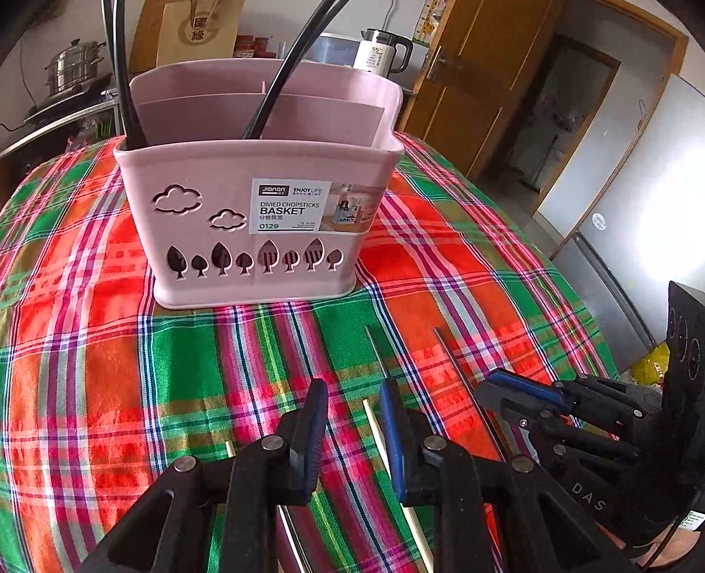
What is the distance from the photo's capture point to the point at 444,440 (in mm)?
74

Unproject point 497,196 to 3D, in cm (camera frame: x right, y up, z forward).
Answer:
(138.3, 89.6, 245.7)

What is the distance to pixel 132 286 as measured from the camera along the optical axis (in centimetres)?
16.1

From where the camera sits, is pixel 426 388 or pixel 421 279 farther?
pixel 421 279

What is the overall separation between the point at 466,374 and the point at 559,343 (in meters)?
0.140

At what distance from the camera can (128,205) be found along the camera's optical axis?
211mm

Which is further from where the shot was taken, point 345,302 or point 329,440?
point 345,302

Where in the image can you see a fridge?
[643, 218]

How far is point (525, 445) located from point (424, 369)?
98 millimetres

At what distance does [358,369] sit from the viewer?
170mm

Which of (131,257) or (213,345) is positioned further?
(131,257)

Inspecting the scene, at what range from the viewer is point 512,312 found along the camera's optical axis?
0.785 feet

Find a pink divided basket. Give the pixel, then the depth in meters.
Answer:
(266,246), 0.158 meters

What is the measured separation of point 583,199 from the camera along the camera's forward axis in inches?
74.63

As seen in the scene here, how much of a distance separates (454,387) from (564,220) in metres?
2.825

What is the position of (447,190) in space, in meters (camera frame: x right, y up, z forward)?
(0.133, 0.138, 0.381)

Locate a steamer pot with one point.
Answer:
[72,72]

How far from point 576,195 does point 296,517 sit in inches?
114.83

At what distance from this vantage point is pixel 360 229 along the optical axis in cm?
16.7

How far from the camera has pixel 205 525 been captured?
1.84 inches
